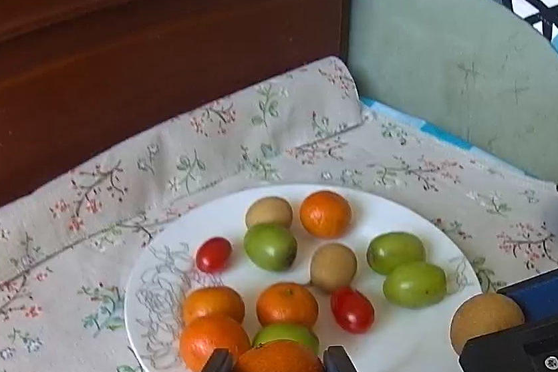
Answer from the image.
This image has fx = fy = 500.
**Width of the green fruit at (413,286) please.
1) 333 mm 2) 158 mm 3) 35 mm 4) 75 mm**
3) 35 mm

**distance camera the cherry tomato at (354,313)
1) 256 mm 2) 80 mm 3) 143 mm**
1) 256 mm

